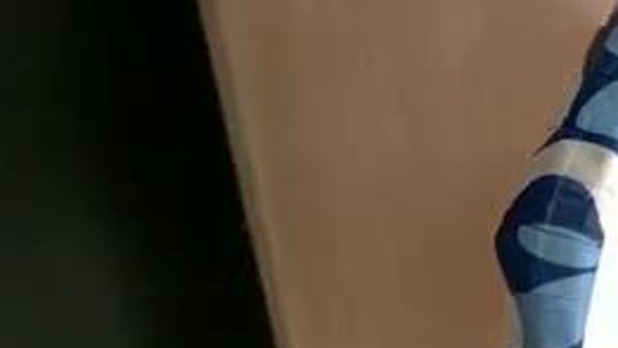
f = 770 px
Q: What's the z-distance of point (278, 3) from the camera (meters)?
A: 0.154 m
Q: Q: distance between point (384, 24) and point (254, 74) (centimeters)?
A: 2.9 cm
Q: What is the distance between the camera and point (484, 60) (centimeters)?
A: 17.1 cm
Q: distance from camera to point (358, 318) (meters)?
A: 0.164 m
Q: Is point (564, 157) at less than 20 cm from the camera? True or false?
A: True
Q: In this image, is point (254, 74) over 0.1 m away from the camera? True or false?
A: True
